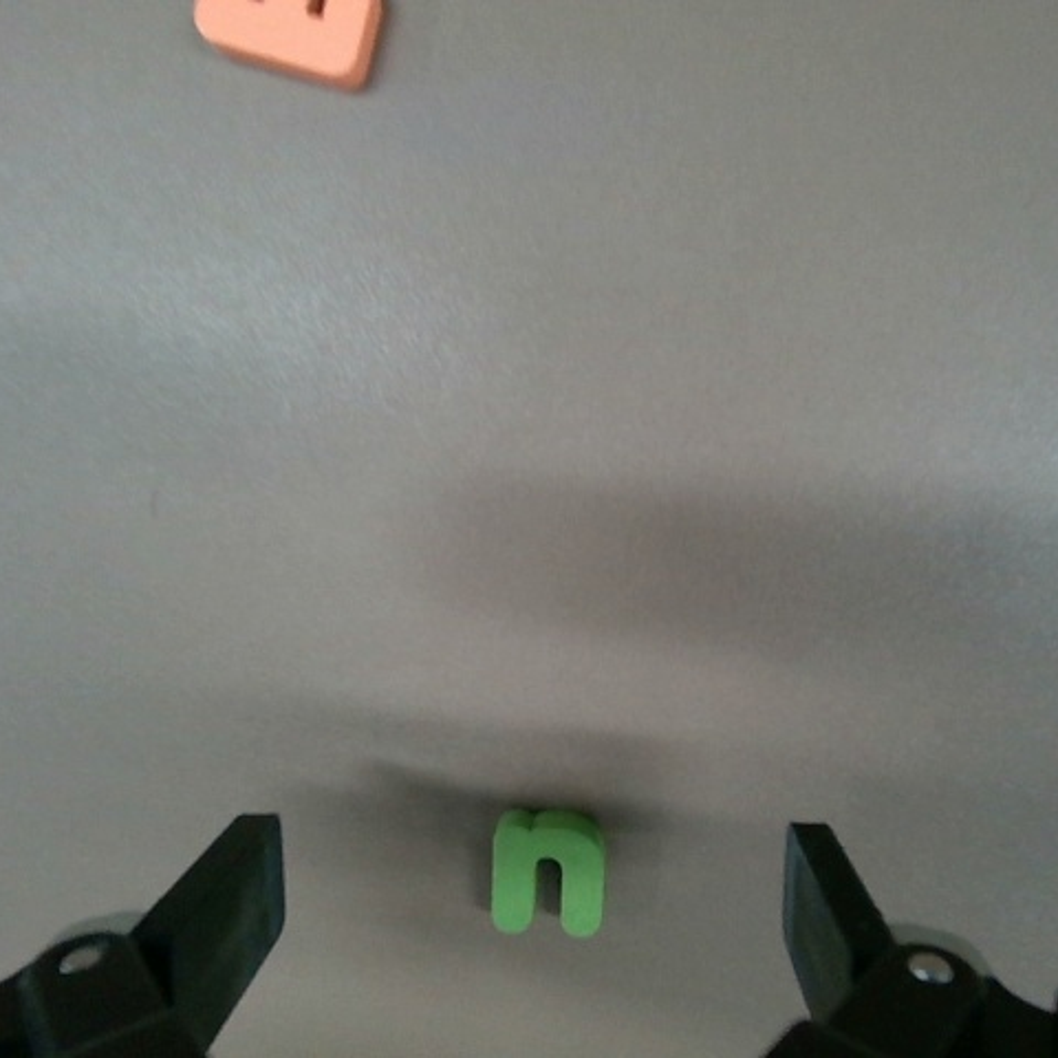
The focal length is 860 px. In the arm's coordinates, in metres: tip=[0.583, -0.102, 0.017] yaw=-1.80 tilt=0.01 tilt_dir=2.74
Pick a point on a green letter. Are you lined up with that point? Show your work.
Green letter: pixel (530, 838)
Going straight down, the gripper lands at: (538, 834)
Offset right in the picture ≈ -0.002 m
Offset up in the picture ≈ 0.000 m
Picture right, in the arm's axes = (cos(yaw), sin(yaw)) = (cos(-1.80), sin(-1.80)) = (-0.227, -0.974)
Picture up, in the arm's axes = (-sin(yaw), cos(yaw)) = (0.974, -0.227)
Move = offset right · picture right + offset up · picture up = -0.002 · (-0.227, -0.974) + 0.000 · (0.974, -0.227) = (0.000, 0.002) m
Target = tip + move = (0.583, -0.102) + (0.000, 0.002) = (0.583, -0.100) m
Distance to move = √(0.000² + 0.002²) = 0.002 m
Lined up (within 0.02 m)? 0.002 < 0.02, so yes
